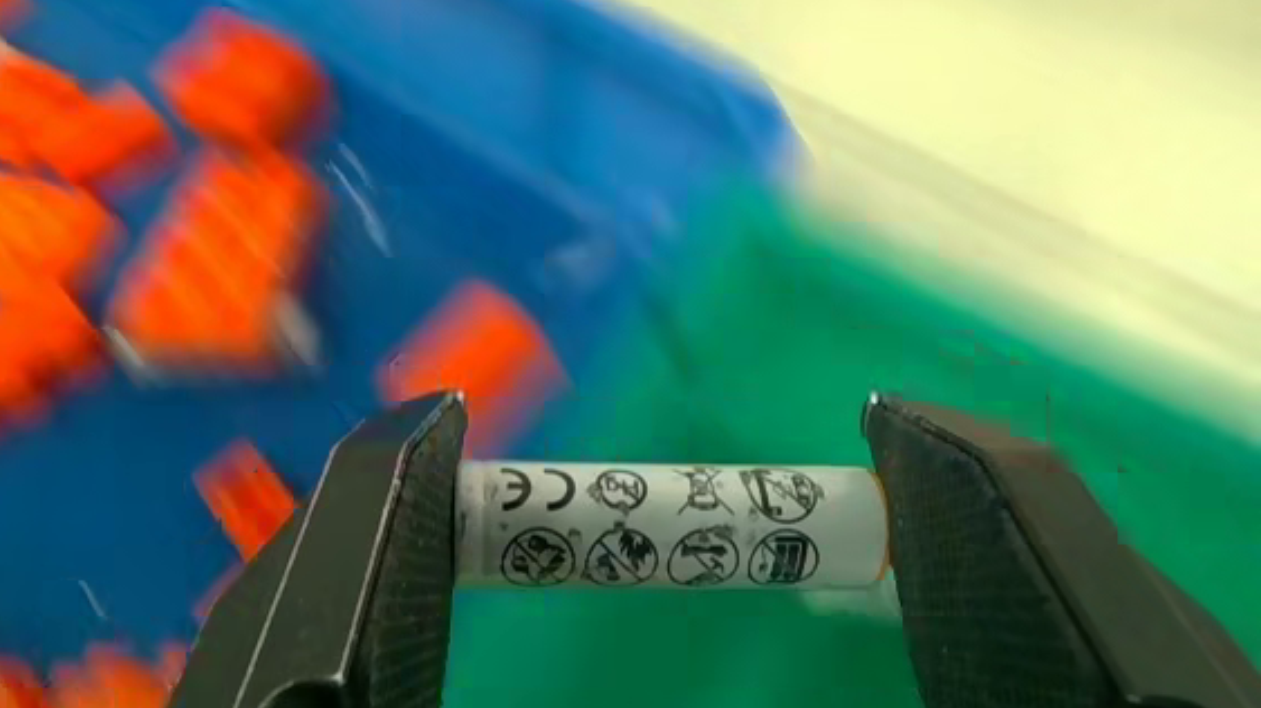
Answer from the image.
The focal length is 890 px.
the battery distance from viewpoint ... 0.09 m
true length of the battery ... 0.05 m
